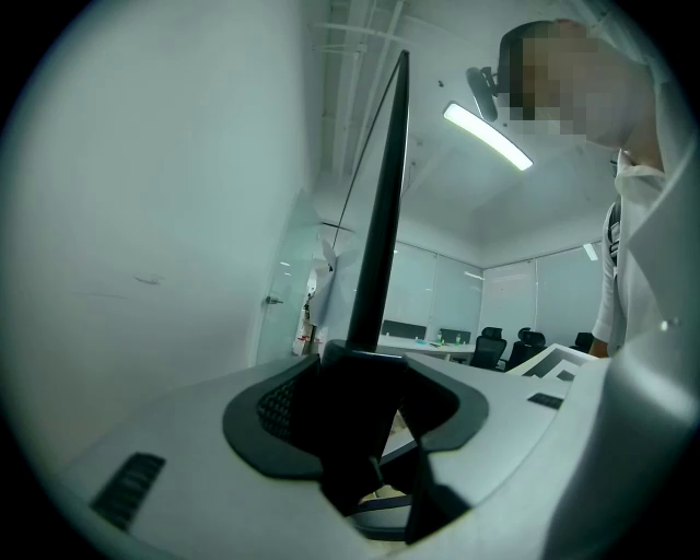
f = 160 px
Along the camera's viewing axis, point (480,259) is 268.2 cm out.
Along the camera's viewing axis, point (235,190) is 77.1 cm out.
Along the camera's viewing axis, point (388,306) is 242.0 cm out.
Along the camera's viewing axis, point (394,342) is 210.2 cm out.
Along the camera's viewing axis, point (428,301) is 248.1 cm out.
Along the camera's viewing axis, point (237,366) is 113.3 cm out.
